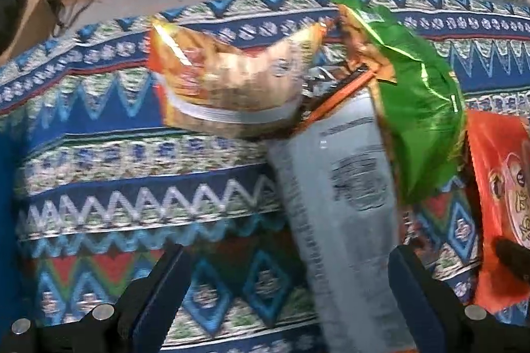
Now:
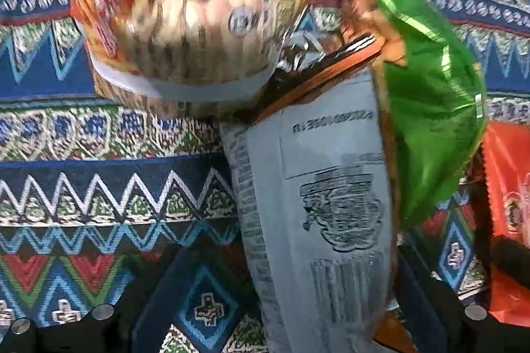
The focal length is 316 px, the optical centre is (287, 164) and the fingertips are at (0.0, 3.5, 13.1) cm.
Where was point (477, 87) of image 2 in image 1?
[452, 90]
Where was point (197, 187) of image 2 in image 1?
[252, 189]
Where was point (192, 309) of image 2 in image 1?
[254, 285]
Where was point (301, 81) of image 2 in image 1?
[321, 103]
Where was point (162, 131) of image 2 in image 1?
[220, 150]
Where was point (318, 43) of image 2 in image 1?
[330, 74]
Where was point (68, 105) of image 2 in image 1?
[142, 136]
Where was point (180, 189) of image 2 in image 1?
[239, 192]
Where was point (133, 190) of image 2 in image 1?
[202, 195]
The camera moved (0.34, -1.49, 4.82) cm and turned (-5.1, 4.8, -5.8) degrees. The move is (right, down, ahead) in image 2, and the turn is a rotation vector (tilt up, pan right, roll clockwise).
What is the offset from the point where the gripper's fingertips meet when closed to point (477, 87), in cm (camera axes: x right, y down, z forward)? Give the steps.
Match in image 1: (452, 90)
Lens distortion: noticeable, but triangulation still works here
Without the rotation = (452, 90) rotated by (5.1, -4.8, 5.8) degrees = (431, 79)
Parallax in x = 431 - 477 = -46 px
Pixels from centre = 431 - 287 = 144 px
Depth = (focal length * move right - pixels from centre * move ahead) / parallax = (316 * 0.34 - 144 * 4.82) / (-46) = (107.44 - 694.08) / (-46) = -586.64 / (-46) = 12.8 cm
Right of the camera: about 9.1 cm
Down from the camera: about -3.7 cm
From the fingertips = (right, down, depth) - fingertips = (9.1, -3.7, 12.8) - (0.0, 3.5, 13.1) = (9.1, -7.2, -0.3) cm
Between the fingers? no
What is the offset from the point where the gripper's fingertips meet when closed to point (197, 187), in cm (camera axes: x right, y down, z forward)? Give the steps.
Match in image 1: (252, 189)
Lens distortion: small
Without the rotation = (252, 189) rotated by (5.1, -4.8, 5.8) degrees = (224, 156)
Parallax in y = 156 - 187 = -31 px
Pixels from centre = 156 - 164 = -8 px
Depth = (focal length * move down - pixels from centre * move ahead) / parallax = (316 * (-1.49) - (-8) * 4.82) / (-31) = (-470.84 - (-38.56)) / (-31) = -432.28 / (-31) = 13.9 cm
Right of the camera: about -4.1 cm
Down from the camera: about 1.1 cm
From the fingertips = (right, down, depth) - fingertips = (-4.1, 1.1, 13.9) - (0.0, 3.5, 13.1) = (-4.1, -2.4, 0.8) cm
Between the fingers? no
